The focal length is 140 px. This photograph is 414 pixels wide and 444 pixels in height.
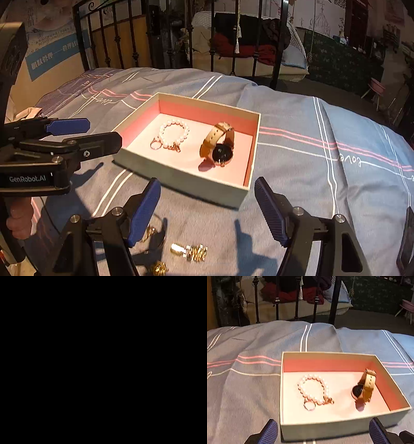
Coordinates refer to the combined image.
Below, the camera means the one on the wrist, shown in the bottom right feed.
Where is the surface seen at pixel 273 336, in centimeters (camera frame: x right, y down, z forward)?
(-10.3, -6.8, 38.3)

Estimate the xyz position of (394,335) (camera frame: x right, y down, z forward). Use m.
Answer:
(0.324, -0.108, 0.486)

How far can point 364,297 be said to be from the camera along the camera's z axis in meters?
2.225

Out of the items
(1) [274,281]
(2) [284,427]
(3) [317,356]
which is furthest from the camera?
(1) [274,281]

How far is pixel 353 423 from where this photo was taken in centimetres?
16.3

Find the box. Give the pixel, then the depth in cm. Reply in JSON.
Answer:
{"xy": [343, 427], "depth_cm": 16.4}

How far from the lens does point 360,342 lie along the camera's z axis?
0.407 m

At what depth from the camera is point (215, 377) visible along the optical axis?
10.04 inches

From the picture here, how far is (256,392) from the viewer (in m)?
0.232

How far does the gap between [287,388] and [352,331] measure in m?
0.314

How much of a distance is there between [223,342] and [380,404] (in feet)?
1.349

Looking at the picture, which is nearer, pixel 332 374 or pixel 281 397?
pixel 281 397

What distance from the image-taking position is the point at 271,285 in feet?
3.908

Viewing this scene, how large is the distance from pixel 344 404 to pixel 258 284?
4.810 ft

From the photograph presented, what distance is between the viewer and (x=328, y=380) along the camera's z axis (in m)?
0.279

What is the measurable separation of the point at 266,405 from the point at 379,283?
2749mm

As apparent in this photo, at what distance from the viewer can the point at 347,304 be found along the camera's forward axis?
1.348 metres

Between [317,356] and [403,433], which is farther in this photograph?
[317,356]

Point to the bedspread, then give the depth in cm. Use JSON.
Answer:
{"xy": [231, 392], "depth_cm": 22.1}
